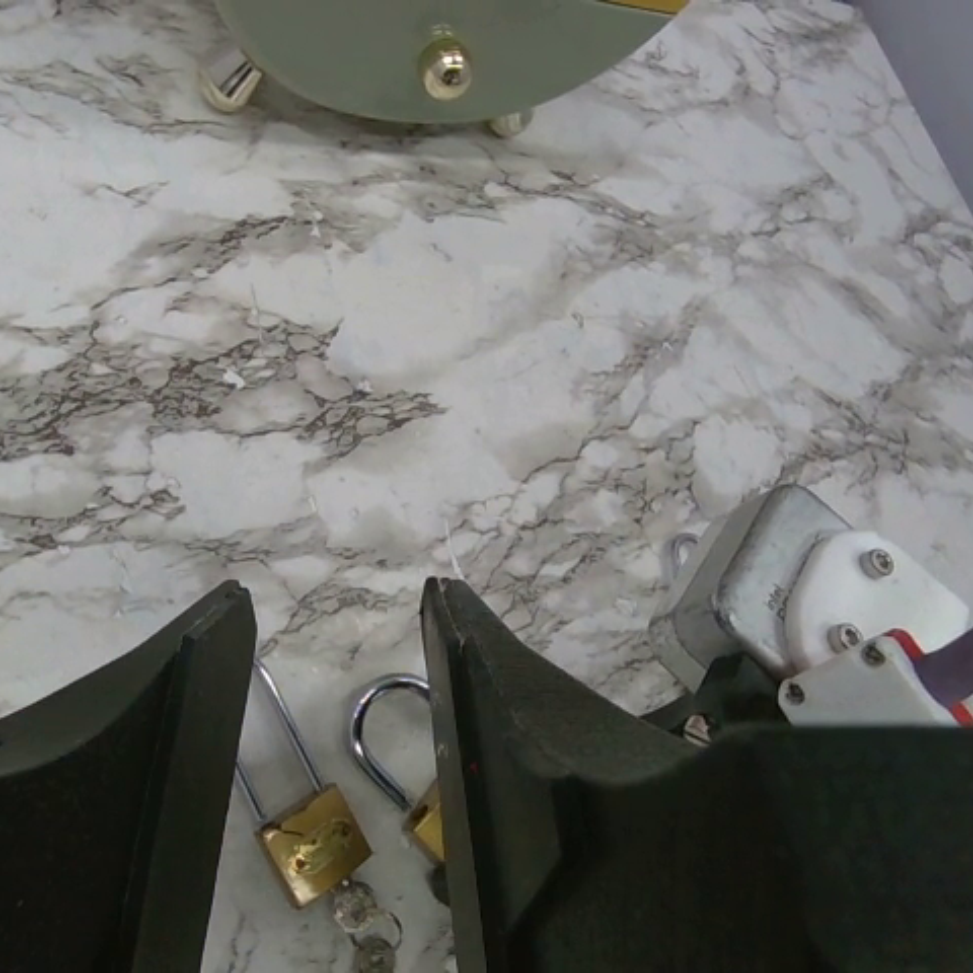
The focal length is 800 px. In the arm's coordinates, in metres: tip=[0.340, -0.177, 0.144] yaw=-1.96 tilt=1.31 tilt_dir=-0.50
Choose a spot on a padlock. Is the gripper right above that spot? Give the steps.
Padlock: pixel (313, 842)
Going straight down, the gripper lands at: (192, 702)
Offset right in the image: about 0.039 m
Offset up in the image: about -0.042 m
Image right, in the arm's axes = (cos(yaw), sin(yaw)) = (cos(-1.96), sin(-1.96)) = (-0.379, -0.925)
Image up, in the arm's axes = (-sin(yaw), cos(yaw)) = (0.925, -0.379)
Move = offset right * image right + offset up * image up = 0.039 * (-0.379, -0.925) + (-0.042) * (0.925, -0.379) = (-0.054, -0.020) m
Goal = tip + move = (0.340, -0.177) + (-0.054, -0.020) = (0.286, -0.197) m
Distance to move = sqrt((-0.054)^2 + (-0.020)^2) = 0.058 m
Lined up (within 0.02 m)? 0.058 >= 0.02, so no
